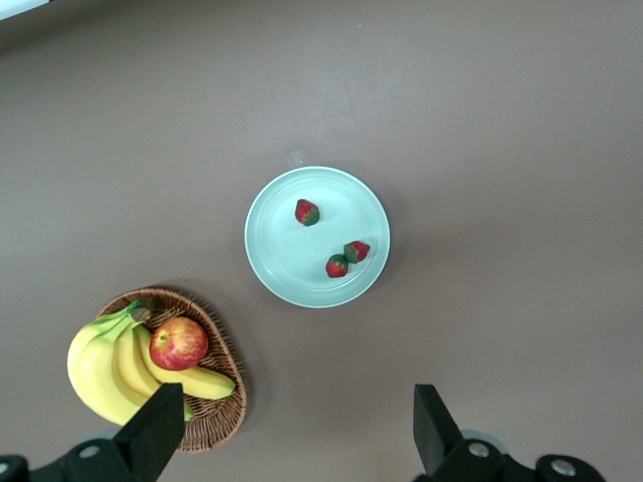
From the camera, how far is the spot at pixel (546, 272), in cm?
55.0 centimetres
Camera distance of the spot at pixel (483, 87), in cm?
49.9 centimetres
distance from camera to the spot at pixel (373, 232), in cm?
54.0 centimetres
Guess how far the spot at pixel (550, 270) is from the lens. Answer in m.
0.549 metres
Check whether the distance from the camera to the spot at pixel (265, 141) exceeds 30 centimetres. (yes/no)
yes
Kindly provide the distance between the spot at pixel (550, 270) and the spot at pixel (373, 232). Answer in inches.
10.2 inches
